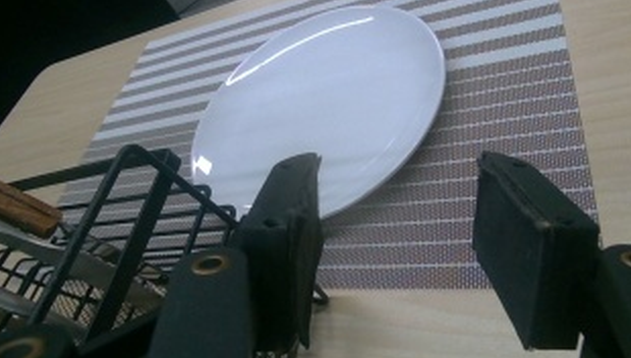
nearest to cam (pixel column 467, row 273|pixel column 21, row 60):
pixel column 467, row 273
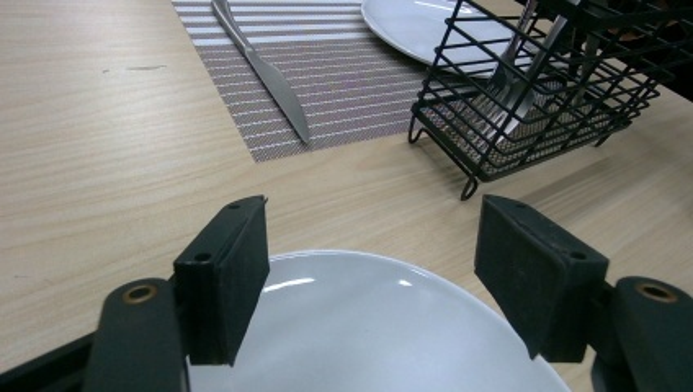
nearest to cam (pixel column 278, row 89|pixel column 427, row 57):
pixel column 278, row 89
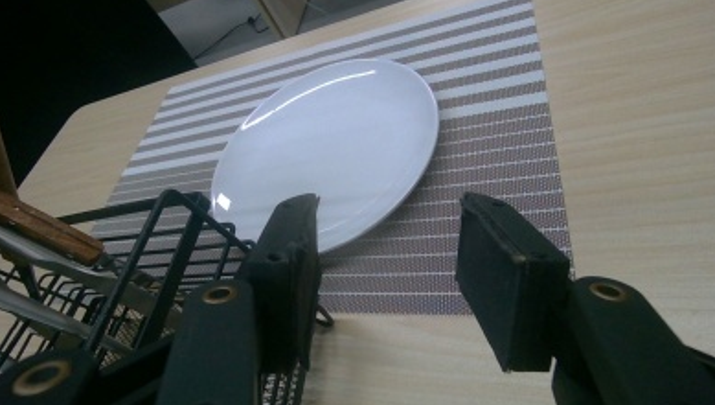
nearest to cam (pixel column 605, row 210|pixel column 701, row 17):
pixel column 605, row 210
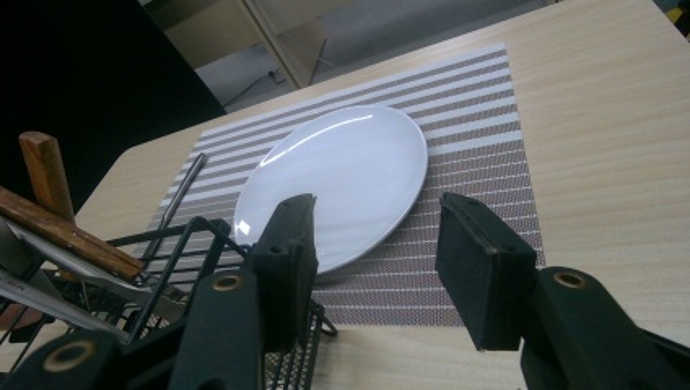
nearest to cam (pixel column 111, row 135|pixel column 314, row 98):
pixel column 314, row 98
